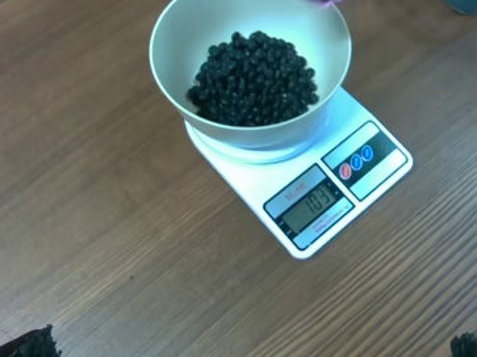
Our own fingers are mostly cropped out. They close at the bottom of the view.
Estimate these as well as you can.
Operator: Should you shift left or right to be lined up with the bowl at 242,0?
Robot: left
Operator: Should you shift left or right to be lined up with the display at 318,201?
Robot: right
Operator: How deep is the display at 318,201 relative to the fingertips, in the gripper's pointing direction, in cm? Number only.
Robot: 28.1
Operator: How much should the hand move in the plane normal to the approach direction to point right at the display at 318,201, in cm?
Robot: right by 4.8, then down by 9.7
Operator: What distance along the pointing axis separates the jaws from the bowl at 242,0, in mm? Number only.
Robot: 372
